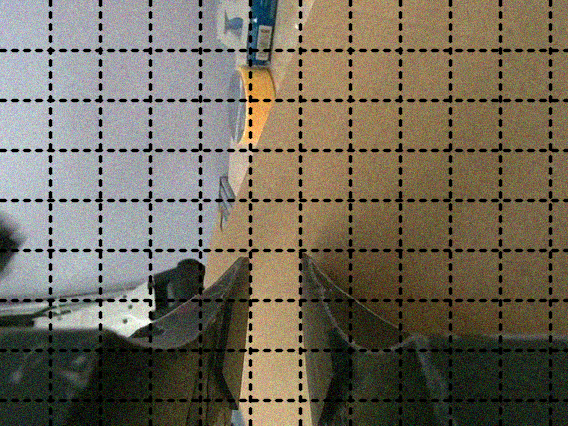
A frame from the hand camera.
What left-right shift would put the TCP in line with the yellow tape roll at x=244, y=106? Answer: About 1.7 inches left, I think.
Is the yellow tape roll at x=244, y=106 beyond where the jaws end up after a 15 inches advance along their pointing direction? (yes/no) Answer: No
